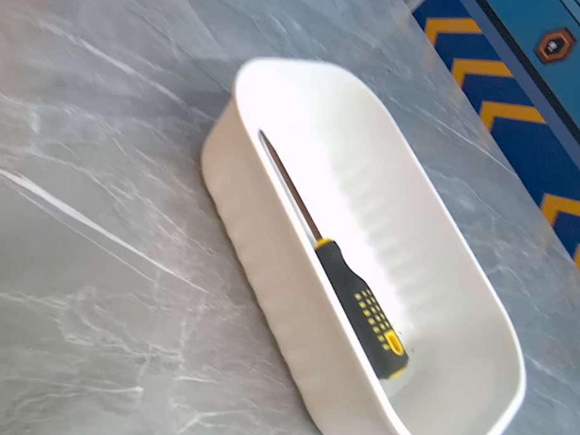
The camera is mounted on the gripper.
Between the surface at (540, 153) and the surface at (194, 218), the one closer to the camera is the surface at (194, 218).
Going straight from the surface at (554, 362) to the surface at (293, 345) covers 38cm.
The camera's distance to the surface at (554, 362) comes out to 51cm.
